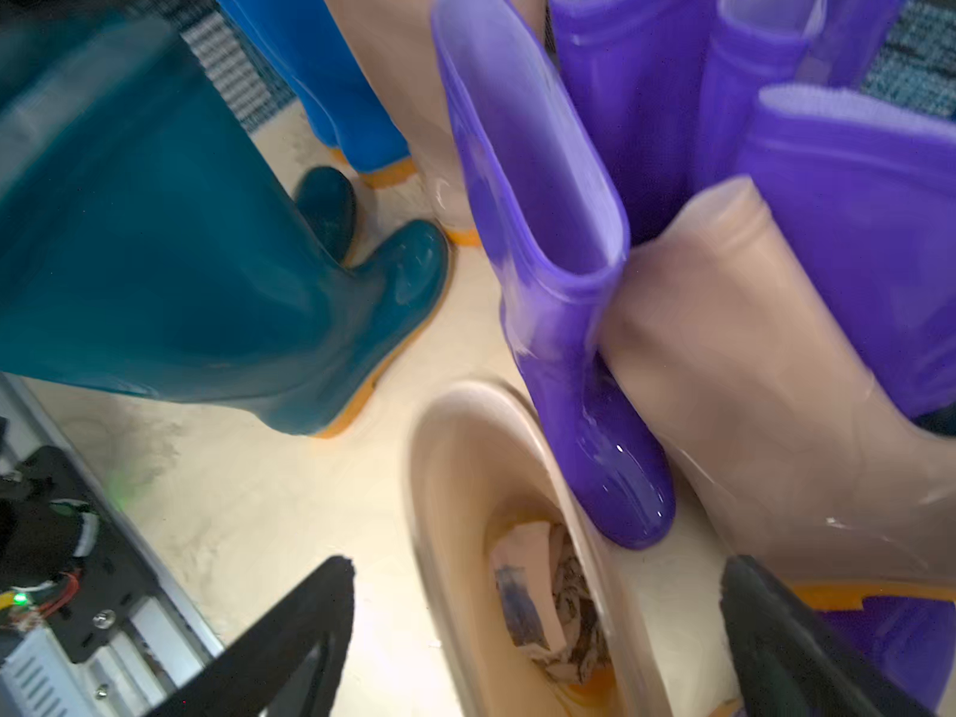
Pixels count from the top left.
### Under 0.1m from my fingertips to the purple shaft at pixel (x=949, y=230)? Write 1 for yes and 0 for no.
0

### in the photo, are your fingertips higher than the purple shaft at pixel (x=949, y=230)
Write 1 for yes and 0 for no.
0

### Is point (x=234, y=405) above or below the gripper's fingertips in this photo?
above

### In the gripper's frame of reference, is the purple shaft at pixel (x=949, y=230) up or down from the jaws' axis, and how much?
up 0.057m

